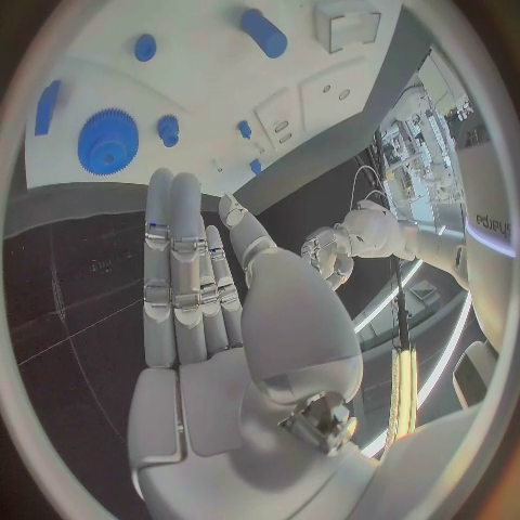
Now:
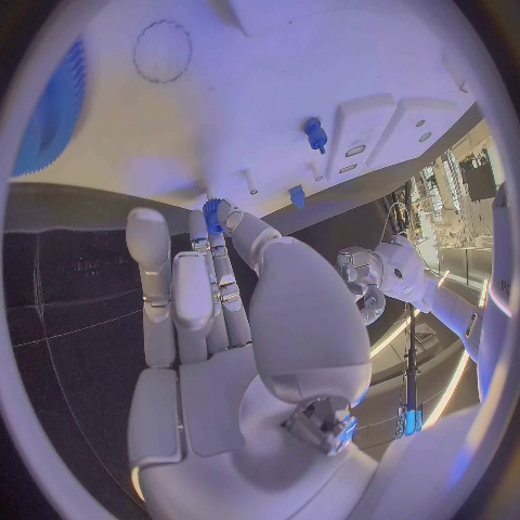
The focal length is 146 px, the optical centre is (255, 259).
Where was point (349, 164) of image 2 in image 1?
[283, 135]
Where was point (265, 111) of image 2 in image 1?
[213, 128]
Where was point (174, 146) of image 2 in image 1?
[173, 155]
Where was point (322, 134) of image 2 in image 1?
[247, 129]
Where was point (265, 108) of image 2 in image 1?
[213, 127]
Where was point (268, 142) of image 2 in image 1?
[220, 141]
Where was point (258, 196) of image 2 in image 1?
[224, 173]
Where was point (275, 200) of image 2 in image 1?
[241, 174]
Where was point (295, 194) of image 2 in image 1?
[254, 167]
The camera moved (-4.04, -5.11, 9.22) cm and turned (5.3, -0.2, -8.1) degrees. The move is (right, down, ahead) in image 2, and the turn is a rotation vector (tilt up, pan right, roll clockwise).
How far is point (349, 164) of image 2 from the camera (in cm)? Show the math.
Match in image 1: (283, 135)
Lens distortion: too large to triangulate
Estimated depth ≈ 14.0 cm
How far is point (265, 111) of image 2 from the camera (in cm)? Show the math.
Match in image 1: (213, 128)
Lens distortion: too large to triangulate
Estimated depth ≈ 7.2 cm
